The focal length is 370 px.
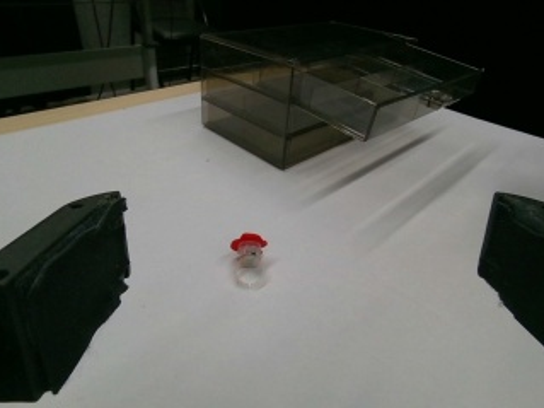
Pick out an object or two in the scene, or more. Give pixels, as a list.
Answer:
- drawer (328, 82)

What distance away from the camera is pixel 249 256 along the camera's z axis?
25.8cm

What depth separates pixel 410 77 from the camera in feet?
1.46

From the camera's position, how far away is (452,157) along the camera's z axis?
429mm

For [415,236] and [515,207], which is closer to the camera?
[515,207]

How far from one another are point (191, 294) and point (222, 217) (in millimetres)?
82

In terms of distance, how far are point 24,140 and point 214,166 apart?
196mm

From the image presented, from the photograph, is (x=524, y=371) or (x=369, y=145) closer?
(x=524, y=371)

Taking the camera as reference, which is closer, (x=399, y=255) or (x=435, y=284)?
(x=435, y=284)

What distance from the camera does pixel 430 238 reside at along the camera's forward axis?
301mm

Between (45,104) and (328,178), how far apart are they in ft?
6.54

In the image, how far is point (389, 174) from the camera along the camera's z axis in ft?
1.25

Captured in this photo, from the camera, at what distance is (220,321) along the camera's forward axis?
0.22 meters

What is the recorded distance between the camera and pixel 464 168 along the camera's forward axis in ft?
1.34

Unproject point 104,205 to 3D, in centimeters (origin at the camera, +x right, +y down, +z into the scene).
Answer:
(-3.7, 0.0, 8.3)

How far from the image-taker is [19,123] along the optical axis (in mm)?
435

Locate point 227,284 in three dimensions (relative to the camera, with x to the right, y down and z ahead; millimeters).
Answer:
(-29, 52, 243)

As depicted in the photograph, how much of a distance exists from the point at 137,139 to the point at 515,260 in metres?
0.39
